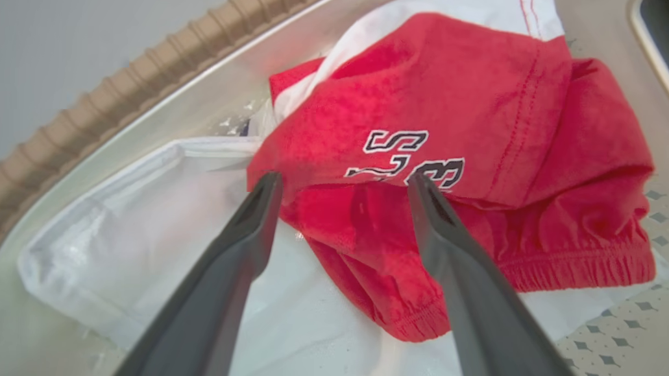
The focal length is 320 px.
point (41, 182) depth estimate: 9.6 centimetres
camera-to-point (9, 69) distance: 22.0 centimetres
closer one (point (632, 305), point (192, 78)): Point (192, 78)
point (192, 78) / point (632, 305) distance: 25.0 centimetres
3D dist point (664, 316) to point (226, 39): 24.8 centimetres
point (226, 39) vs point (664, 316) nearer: Point (226, 39)
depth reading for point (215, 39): 10.7 centimetres
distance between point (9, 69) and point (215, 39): 23.2 centimetres
